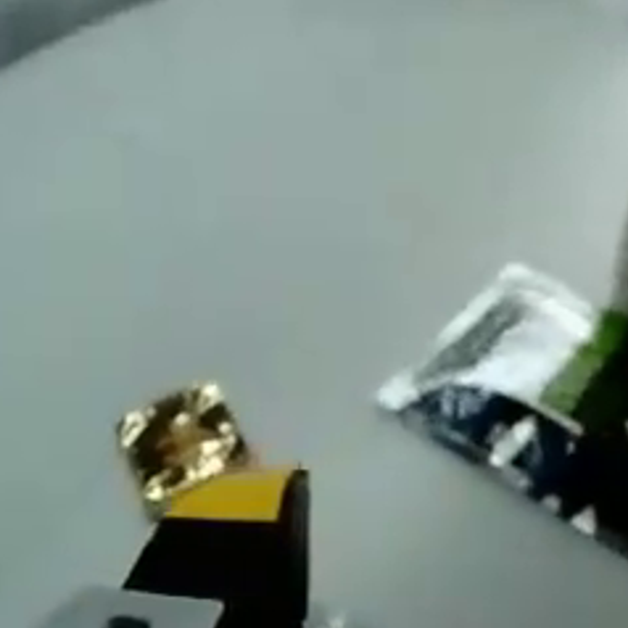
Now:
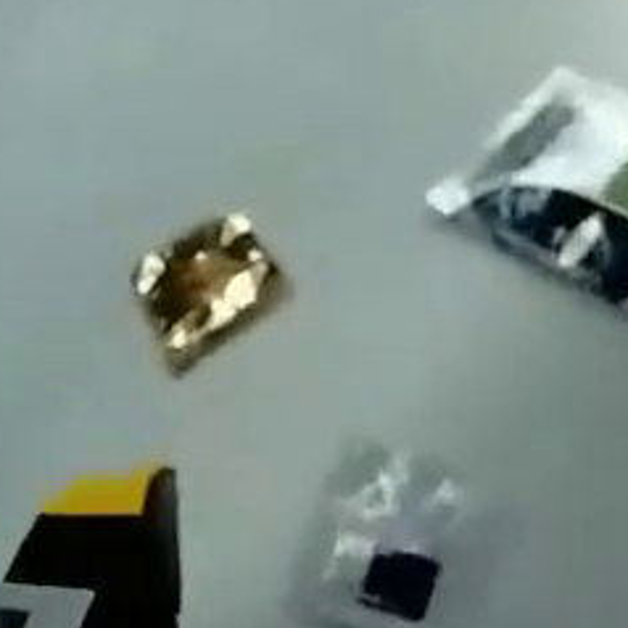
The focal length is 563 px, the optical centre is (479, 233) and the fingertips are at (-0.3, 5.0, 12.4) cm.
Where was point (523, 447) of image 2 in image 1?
[444, 620]
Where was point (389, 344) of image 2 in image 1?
[335, 522]
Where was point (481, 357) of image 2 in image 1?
[414, 541]
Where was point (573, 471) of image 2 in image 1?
out of view
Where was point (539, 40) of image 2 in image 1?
[501, 225]
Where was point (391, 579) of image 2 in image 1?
out of view
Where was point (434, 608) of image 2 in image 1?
out of view
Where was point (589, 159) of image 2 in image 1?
[529, 362]
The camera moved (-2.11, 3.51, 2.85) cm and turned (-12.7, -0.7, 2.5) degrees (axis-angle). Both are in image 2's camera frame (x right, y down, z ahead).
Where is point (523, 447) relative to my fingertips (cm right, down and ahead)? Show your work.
Same point in image 1: (444, 620)
Lens distortion: too large to triangulate
Estimated depth ≈ 18.0 cm
Right of the camera ≈ 1.5 cm
Down from the camera ≈ 7.2 cm
Offset = (right, down, depth) - fingertips = (1.5, 7.2, 18.0) - (-0.3, 5.0, 12.4) = (1.8, 2.2, 5.6) cm
Would the fingertips close on that exact spot? no
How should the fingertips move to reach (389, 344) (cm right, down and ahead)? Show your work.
Same point in image 1: (335, 522)
Lens distortion: too large to triangulate
Estimated depth ≈ 20.5 cm
Right of the camera = (x - centre x) · depth / focal length = (389 - 479) · 20.5 / 563 = -3.3 cm
Down from the camera = (y - centre y) · depth / focal length = (344 - 233) · 20.5 / 563 = 4.0 cm
Offset = (right, down, depth) - fingertips = (-3.3, 4.0, 20.5) - (-0.3, 5.0, 12.4) = (-3.0, -1.0, 8.1) cm
Would the fingertips close on that exact spot? no
